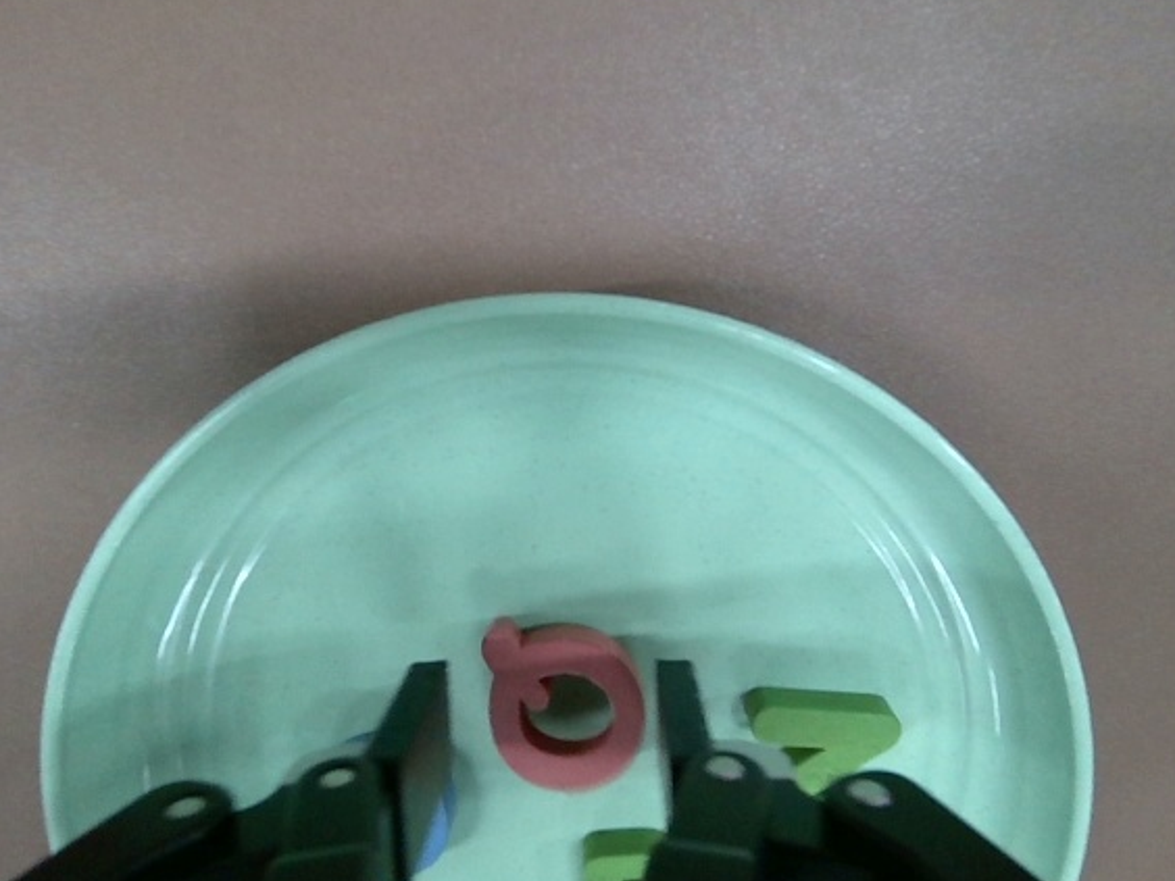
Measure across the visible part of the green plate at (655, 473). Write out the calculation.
Actual size ≈ 17.5 cm
Edge pixels: (73, 599), (1057, 599)
Size in pixels = 1057 - 73 = 984 px
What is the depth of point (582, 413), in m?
0.16
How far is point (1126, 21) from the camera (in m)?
0.15
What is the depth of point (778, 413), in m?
0.15
